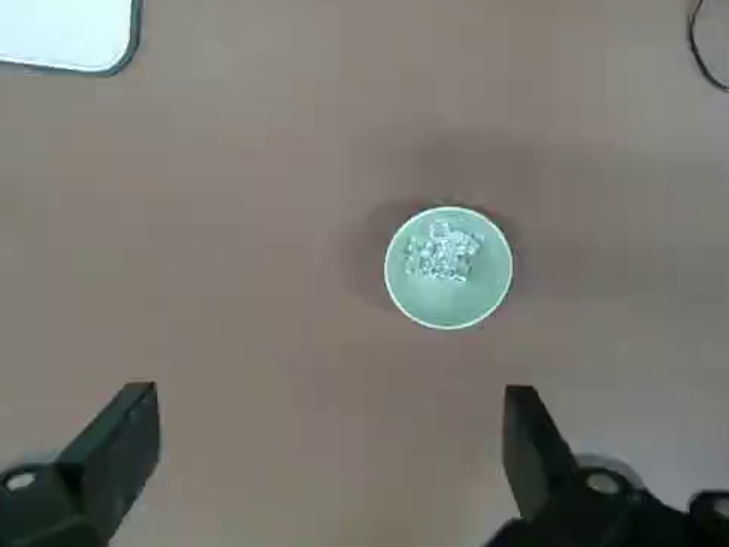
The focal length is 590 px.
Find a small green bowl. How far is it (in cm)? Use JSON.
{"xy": [434, 302], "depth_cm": 58.5}
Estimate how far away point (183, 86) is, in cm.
58.3
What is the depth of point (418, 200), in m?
0.598
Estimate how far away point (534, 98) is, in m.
0.577
